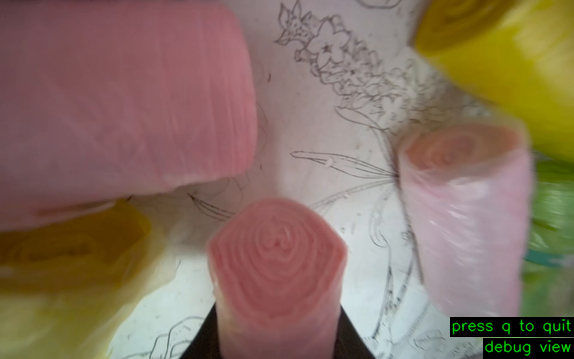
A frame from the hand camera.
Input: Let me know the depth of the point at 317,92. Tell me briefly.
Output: Roughly 102mm.
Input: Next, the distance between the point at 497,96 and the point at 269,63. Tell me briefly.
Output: About 115mm, straight-line.
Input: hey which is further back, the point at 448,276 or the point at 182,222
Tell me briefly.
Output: The point at 448,276 sits farther back.
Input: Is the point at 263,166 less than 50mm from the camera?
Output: no
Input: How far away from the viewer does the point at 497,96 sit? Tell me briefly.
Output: Depth: 101mm.
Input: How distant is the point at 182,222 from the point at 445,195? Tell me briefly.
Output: Around 130mm, point to point.
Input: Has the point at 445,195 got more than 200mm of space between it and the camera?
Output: no
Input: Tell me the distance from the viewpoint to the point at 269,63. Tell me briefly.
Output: Close to 92mm.
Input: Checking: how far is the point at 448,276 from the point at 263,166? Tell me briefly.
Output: Around 137mm.
